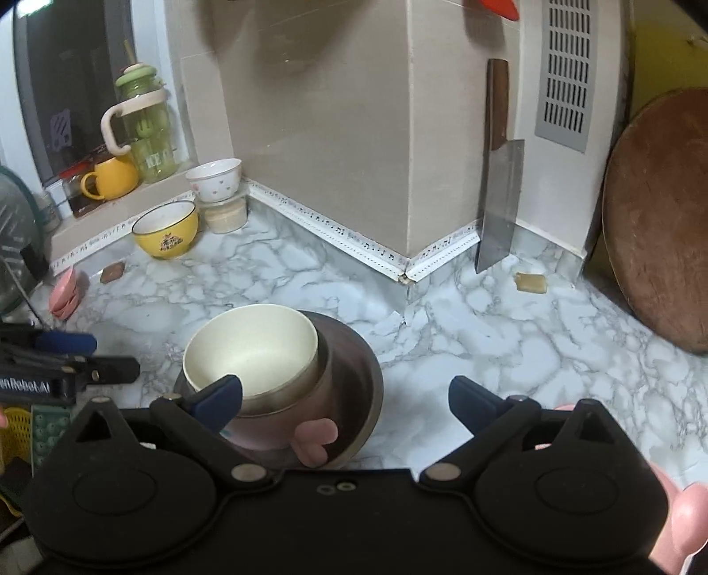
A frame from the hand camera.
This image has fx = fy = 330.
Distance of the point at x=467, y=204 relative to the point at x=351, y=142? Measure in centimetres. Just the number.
17.0
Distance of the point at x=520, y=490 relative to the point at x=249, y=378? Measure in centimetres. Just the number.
26.7
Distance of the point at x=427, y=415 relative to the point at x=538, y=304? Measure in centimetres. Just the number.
24.1
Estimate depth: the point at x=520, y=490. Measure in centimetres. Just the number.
4.7
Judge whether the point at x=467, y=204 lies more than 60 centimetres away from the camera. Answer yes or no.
No.
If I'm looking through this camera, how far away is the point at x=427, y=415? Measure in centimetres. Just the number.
30.0
